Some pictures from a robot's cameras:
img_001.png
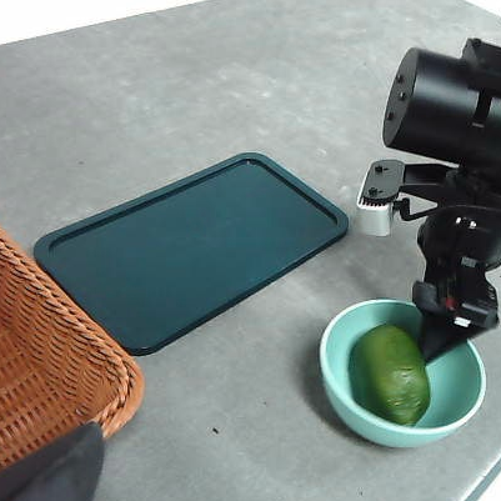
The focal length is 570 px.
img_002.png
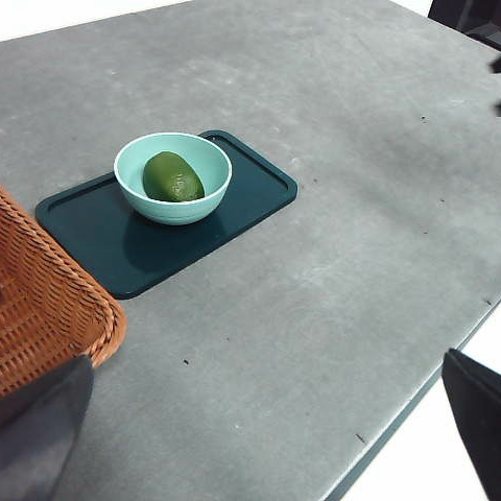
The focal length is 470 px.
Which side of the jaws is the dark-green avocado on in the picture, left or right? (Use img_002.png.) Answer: Left.
